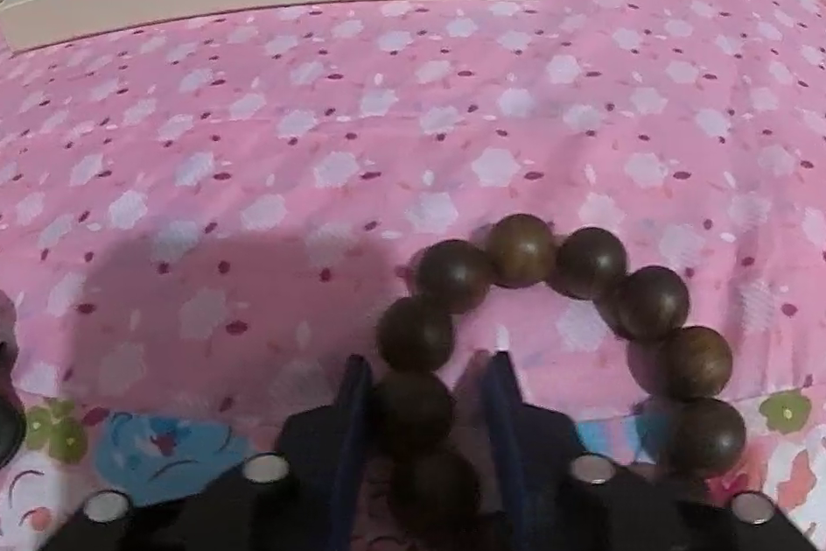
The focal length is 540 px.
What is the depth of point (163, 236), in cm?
15.8
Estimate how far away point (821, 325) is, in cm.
12.4
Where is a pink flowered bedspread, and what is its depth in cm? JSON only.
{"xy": [198, 211], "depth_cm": 16.4}
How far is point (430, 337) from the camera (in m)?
0.121
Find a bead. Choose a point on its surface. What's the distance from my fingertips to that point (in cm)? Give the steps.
Where the fingertips would meet: pixel (430, 375), depth: about 12.9 cm
Bead: pixel (412, 334), depth: about 12.1 cm
Forward = object depth - fingertip depth = 12.1 - 12.9 = -0.8 cm
Right of the fingertips: about -0.4 cm
Down from the fingertips: about -1.2 cm
Total distance = sqrt(forward^2 + right^2 + down^2) = sqrt((-0.8)^2 + (-0.4)^2 + (-1.2)^2) = 1.5 cm
